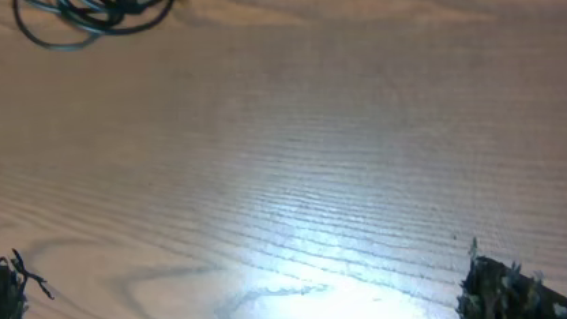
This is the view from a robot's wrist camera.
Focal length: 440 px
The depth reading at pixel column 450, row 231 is 286 millimetres.
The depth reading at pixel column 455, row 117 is 274 millimetres.
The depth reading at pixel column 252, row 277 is 333 millimetres.
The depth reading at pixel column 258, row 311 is 337 millimetres.
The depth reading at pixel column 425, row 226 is 290 millimetres.
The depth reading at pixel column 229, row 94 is 314 millimetres.
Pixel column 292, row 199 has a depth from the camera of 313 millimetres.
